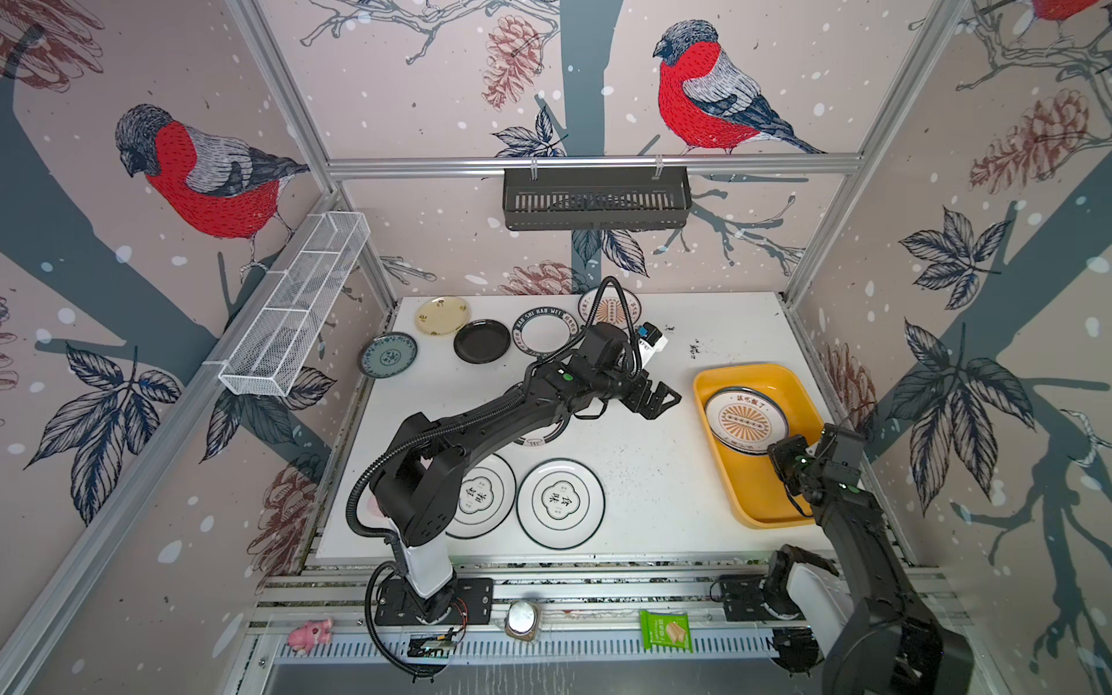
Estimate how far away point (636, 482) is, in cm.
88.7
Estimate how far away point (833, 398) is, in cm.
106.6
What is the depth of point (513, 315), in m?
1.189
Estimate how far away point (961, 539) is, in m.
0.733
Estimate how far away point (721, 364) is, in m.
1.081
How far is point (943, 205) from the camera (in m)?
0.740
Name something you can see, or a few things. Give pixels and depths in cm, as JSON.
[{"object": "yellow small plate", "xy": [436, 315], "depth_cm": 118.6}, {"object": "far green lettered rim plate", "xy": [539, 331], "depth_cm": 114.1}, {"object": "black hanging wire basket", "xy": [533, 199], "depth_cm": 95.5}, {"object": "black small plate", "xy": [478, 341], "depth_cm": 111.4}]
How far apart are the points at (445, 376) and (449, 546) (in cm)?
40.5
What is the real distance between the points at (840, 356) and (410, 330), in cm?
111.9
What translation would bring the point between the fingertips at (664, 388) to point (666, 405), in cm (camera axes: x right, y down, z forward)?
-0.8, 2.3, -5.9
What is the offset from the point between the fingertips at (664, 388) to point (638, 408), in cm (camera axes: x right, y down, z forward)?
-6.3, 2.2, -8.8
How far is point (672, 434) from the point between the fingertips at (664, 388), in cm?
20.2
